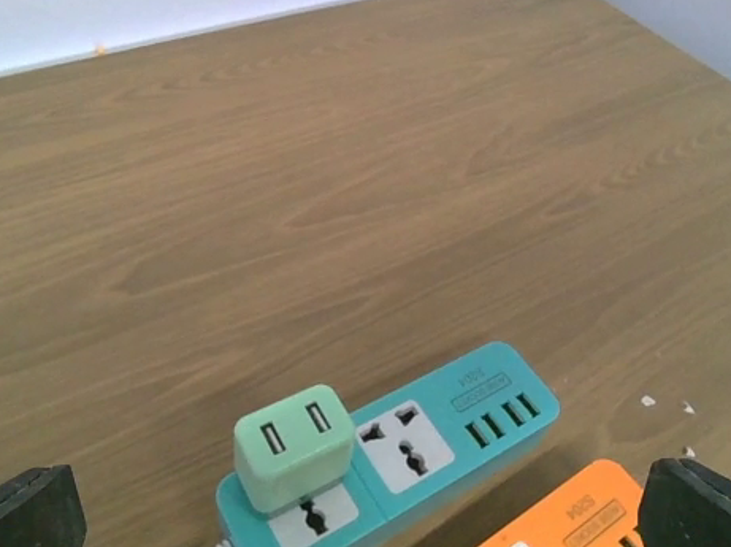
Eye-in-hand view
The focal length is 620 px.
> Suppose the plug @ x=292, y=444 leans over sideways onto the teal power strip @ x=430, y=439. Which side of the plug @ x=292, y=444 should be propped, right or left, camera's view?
right
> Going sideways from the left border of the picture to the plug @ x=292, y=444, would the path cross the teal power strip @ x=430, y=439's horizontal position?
no
